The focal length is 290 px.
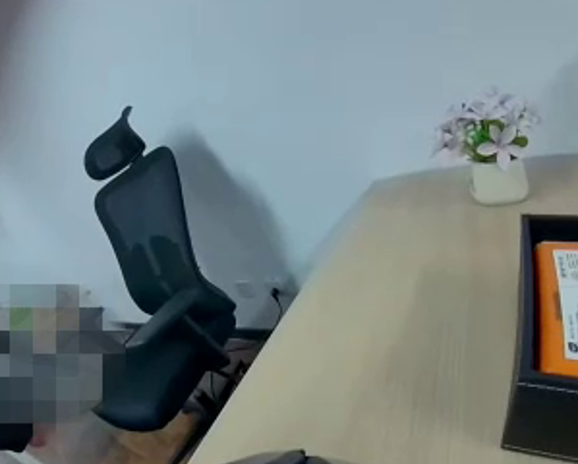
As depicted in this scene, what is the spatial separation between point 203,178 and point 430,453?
45.08 inches

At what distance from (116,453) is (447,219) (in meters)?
1.829

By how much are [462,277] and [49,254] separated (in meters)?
2.483

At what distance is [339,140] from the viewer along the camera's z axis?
2.803 ft

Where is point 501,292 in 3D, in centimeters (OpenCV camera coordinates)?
(23.7, 5.7, 27.2)

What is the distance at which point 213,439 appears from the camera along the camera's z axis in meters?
0.244

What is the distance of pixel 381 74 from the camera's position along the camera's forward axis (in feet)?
2.390

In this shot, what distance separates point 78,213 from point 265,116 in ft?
4.649

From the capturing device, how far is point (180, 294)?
0.718 m

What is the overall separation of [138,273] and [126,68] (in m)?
0.808

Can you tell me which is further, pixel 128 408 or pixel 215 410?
pixel 215 410

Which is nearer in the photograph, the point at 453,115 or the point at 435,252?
the point at 435,252

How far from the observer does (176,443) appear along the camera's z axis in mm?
1081

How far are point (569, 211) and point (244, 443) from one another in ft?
1.839

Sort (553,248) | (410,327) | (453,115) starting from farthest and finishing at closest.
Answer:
(453,115)
(410,327)
(553,248)

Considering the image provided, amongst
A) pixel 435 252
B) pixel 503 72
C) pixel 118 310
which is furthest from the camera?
pixel 118 310

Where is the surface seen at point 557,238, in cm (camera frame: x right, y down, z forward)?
(25.5, -0.9, 21.9)

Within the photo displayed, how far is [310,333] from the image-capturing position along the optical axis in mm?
341

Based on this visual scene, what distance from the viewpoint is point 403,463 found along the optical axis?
157mm

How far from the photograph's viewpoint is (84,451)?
1.267 metres

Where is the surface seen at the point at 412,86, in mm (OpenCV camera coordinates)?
(300, -384, 704)

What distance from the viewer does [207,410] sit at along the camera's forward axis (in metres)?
0.935

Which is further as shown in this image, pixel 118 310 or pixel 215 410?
pixel 118 310
